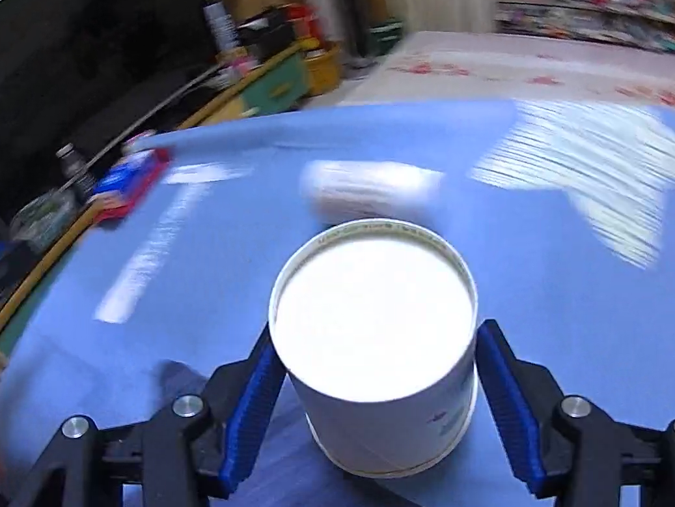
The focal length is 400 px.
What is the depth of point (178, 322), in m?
0.26
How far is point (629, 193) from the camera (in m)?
0.25
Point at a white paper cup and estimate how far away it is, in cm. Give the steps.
Location: (375, 343)
Edges: (275, 349), (474, 349)
Size in pixels = 474 − 275 = 199 px
Physical size ≈ 4.9 cm
Distance = focal length × physical size ÷ size in pixels = 400 × 4.9 ÷ 199 = 9.8 cm
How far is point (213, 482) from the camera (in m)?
0.06
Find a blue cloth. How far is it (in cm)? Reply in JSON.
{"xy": [612, 324], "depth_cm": 19.8}
